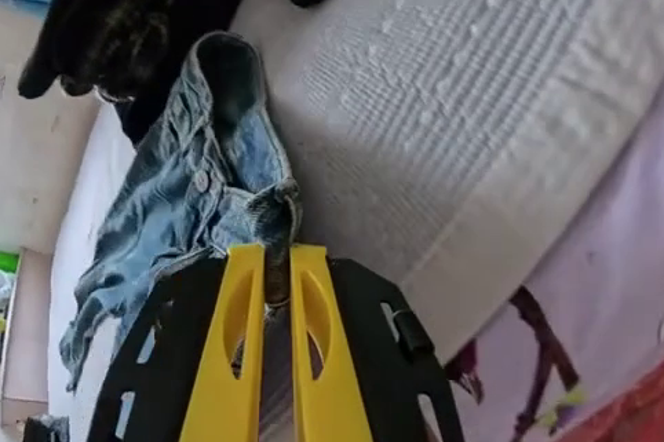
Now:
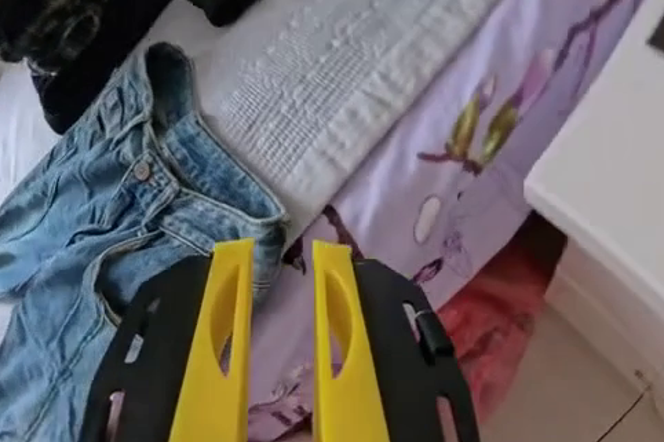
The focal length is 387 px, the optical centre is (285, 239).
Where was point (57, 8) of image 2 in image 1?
[115, 26]
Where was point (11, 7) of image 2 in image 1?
[60, 35]
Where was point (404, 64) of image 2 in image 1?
[624, 27]
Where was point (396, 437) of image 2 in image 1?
on the gripper
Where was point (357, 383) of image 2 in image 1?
moved
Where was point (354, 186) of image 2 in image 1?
[571, 257]
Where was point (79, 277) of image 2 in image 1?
hidden
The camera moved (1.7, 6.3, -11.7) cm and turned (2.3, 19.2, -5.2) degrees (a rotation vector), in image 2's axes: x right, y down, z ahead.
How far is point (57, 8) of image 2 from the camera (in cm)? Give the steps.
In image 1: (115, 26)
Lens distortion: too large to triangulate
Depth ≈ 49.6 cm
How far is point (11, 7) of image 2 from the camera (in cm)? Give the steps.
In image 1: (60, 35)
Lens distortion: too large to triangulate
Depth ≈ 43.2 cm
